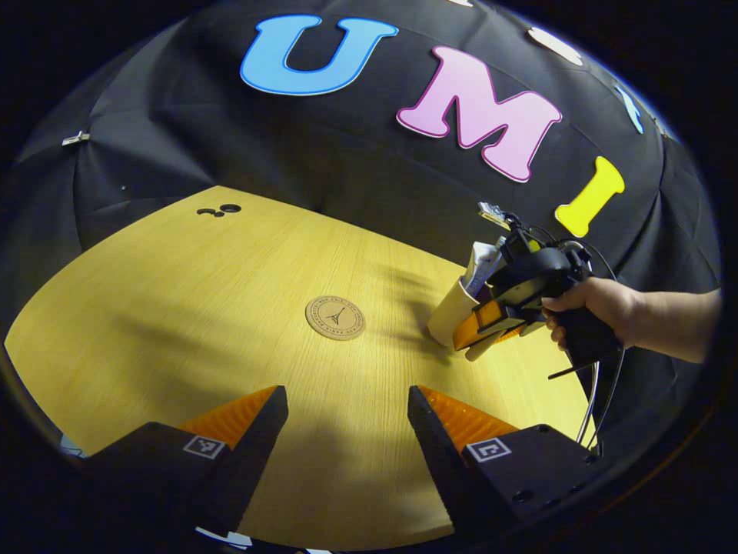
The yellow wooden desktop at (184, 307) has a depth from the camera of 24.1 cm.
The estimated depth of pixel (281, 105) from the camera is 38.3 cm.
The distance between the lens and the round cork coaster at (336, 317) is 33.8 cm.
